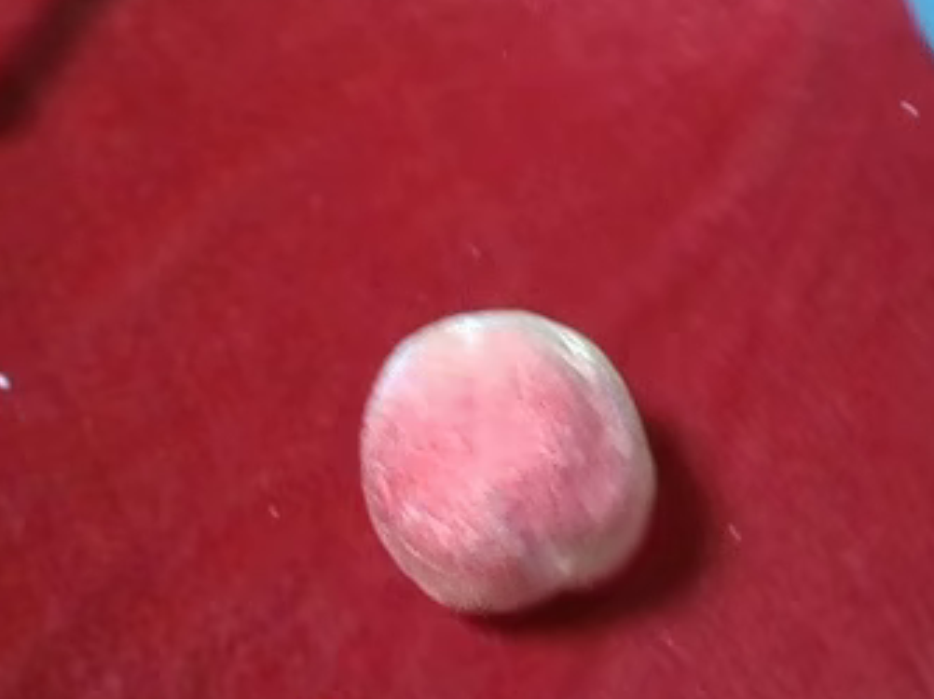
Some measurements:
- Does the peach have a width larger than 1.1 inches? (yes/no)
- Yes.
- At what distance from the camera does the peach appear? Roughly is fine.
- Close to 15 inches.
